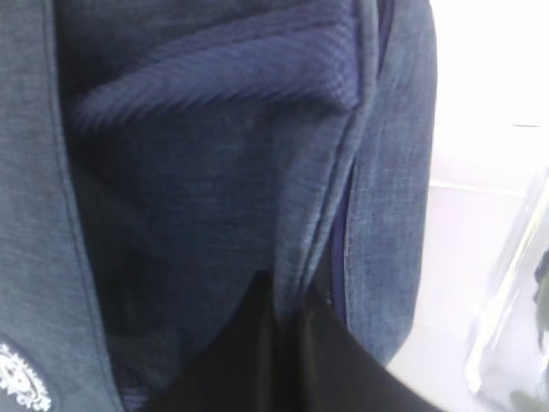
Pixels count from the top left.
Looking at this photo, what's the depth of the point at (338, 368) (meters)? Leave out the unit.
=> 0.073
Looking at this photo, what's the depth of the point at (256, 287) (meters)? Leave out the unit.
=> 0.107
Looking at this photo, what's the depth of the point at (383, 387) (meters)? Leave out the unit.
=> 0.068
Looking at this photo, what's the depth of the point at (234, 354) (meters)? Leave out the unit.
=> 0.078
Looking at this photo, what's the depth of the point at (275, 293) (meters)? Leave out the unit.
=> 0.102
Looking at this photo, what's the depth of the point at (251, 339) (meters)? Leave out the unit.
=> 0.082
